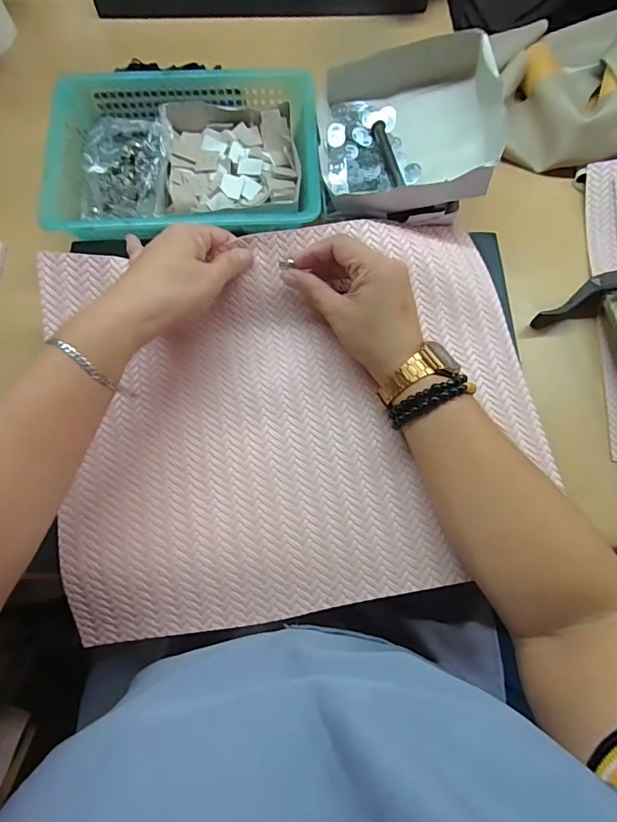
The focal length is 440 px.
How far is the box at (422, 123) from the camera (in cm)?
40.8
